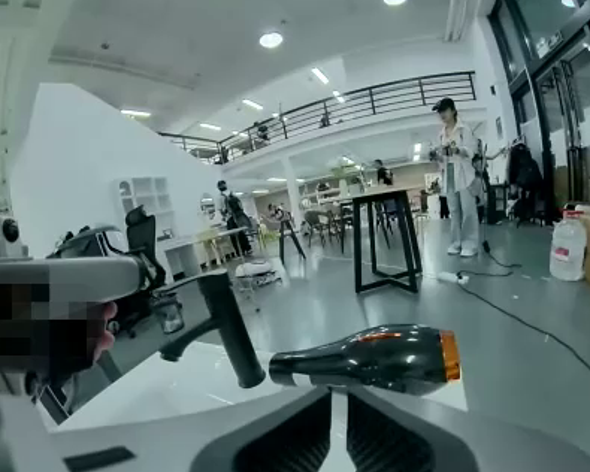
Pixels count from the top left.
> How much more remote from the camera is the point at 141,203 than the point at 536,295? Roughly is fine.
My estimate is 259 cm.
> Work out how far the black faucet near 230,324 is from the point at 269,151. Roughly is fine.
Approximately 652 cm.
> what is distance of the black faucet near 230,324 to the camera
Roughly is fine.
Depth: 28 cm.
